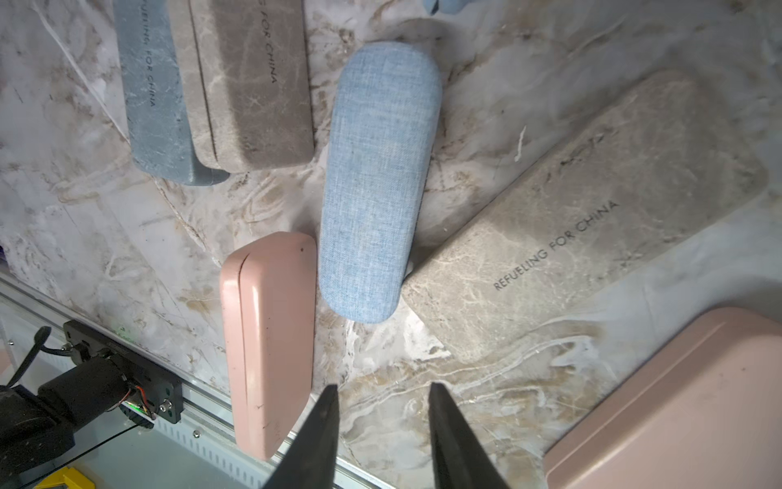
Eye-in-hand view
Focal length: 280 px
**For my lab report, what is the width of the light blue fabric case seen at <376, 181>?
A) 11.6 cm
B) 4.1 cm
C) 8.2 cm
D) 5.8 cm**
D

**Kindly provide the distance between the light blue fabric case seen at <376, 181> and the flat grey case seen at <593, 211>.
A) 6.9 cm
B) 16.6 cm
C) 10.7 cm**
C

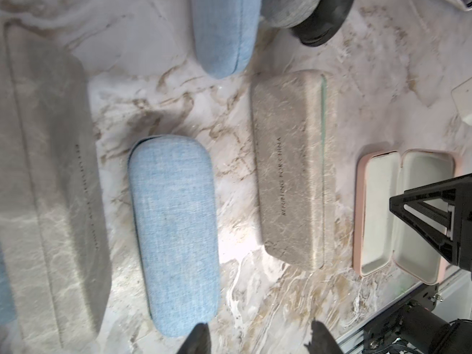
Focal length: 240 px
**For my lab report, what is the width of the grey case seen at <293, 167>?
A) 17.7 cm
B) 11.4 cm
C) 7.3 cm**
C

